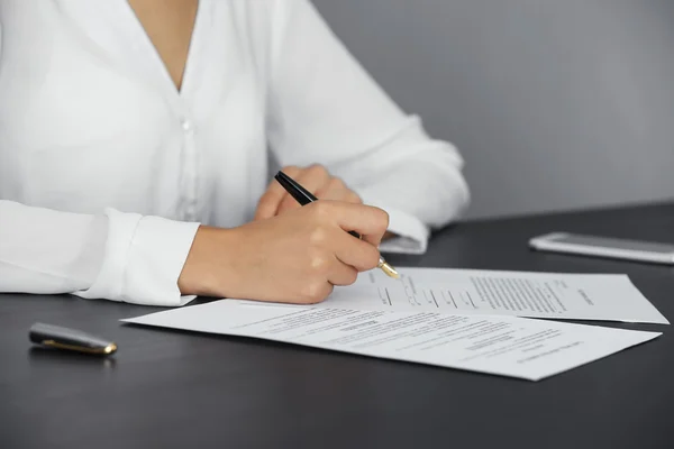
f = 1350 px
Is the pen at pixel (309,199) nearer the camera than the document at pixel (413,336), or is it the reverse?
The document.
For the spot at (142,238) and the pen cap at pixel (70,339), which is farther from the camera?
The spot at (142,238).
Give me the range from the camera to the spot at (184,93). I need it in centimeters.
About 115.5 centimeters.
